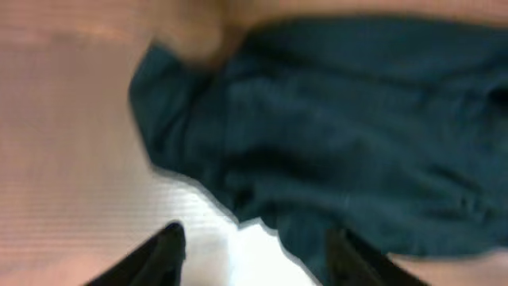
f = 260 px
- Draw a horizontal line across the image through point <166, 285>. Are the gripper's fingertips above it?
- Yes.
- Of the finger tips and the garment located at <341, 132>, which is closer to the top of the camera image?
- The garment located at <341, 132>.
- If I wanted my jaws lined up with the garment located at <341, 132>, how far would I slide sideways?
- Right: 7.1 centimeters.
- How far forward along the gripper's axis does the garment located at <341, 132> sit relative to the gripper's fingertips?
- Approximately 12.5 centimeters.
